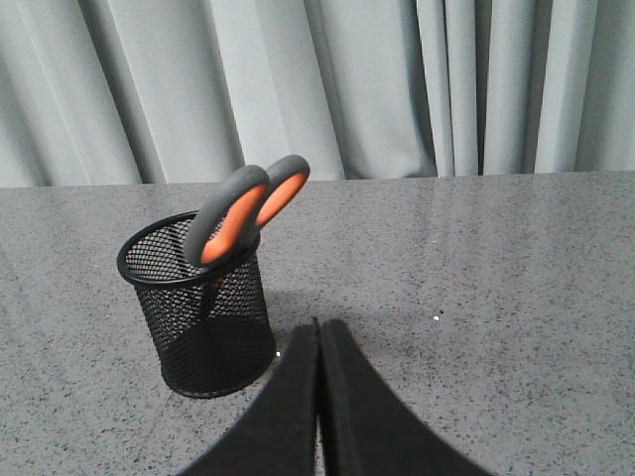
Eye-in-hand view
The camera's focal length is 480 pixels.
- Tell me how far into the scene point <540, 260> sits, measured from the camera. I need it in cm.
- I'd estimate 41.0 centimetres.
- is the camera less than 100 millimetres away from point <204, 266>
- no
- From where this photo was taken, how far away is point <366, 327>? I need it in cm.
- Approximately 36.0 centimetres.
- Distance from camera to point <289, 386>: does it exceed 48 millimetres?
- yes
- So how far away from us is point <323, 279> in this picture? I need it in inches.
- About 16.6 inches.
